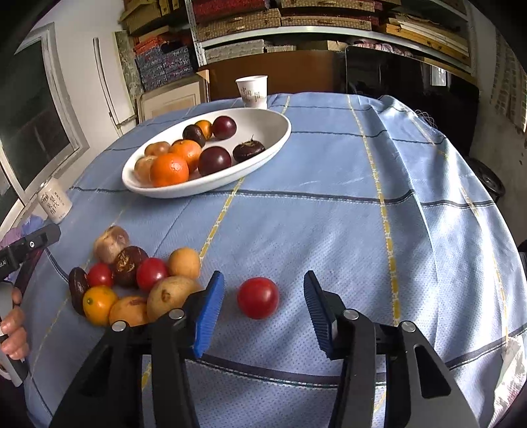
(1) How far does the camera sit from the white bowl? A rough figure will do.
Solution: The white bowl has a depth from the camera of 0.30 metres.
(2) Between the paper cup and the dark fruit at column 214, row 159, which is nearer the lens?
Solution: Of the dark fruit at column 214, row 159 and the paper cup, the lower depth value goes to the dark fruit.
